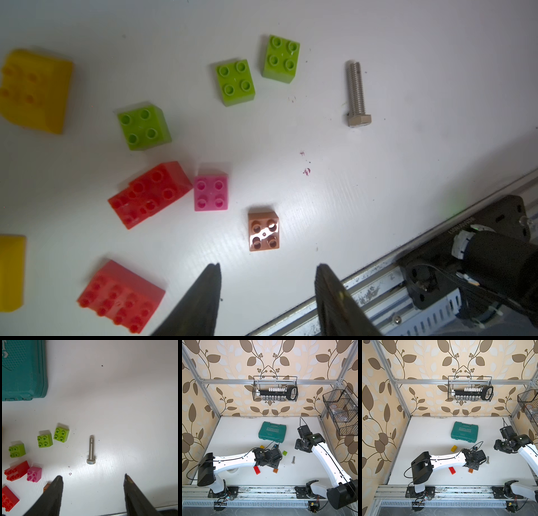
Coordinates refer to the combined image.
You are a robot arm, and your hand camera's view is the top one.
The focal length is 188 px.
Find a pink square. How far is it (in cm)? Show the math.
Position in the image: (211, 193)
Opposite edges: (210, 175), (211, 210)
Span in the image = sqrt((211 - 210)^2 + (210 - 175)^2) = 35 px
Real span ≈ 3.2 cm
Distance from the camera = focal length * real span / span in the image = 188 * 3.2 / 35 = 17.2 cm
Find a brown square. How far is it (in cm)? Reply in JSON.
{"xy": [262, 231], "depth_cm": 19.2}
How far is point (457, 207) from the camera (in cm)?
25.2
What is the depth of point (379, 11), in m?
0.21
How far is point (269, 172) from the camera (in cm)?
20.5
